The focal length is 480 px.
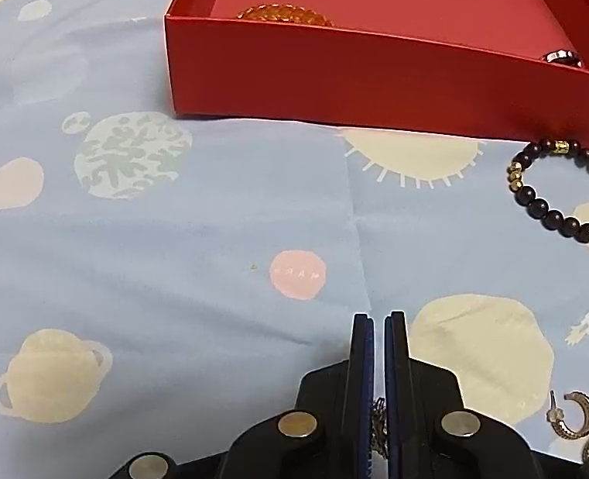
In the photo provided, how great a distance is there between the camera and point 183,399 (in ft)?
0.456

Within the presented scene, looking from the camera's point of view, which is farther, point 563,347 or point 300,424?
point 563,347

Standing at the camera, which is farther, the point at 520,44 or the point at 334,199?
the point at 520,44

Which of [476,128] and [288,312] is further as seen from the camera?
[476,128]

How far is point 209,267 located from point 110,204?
0.160ft

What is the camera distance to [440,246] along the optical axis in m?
0.173

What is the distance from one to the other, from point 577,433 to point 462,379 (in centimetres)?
4.8

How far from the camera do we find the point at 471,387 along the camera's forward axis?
14.4 centimetres

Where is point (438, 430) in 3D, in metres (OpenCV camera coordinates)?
(0.024, 0.034, 0.076)

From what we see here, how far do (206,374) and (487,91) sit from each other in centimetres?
15.2

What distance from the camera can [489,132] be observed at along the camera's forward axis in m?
0.200

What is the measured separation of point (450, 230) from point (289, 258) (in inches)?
2.46

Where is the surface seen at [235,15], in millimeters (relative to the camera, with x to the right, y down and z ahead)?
(-36, -120, 242)

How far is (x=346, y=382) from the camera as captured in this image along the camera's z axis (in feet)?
0.311

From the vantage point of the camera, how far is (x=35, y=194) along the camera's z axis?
175mm

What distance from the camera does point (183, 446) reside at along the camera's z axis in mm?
131

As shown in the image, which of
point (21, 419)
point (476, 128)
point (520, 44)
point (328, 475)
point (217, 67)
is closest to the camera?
point (328, 475)

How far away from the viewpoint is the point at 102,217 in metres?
0.172

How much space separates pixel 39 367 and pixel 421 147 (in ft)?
0.564

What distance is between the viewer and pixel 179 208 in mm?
176

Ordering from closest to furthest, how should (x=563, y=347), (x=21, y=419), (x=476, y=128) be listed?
1. (x=21, y=419)
2. (x=563, y=347)
3. (x=476, y=128)

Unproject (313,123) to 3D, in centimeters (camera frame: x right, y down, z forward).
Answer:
(0.7, -4.9, 20.1)

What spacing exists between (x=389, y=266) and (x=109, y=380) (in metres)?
0.103
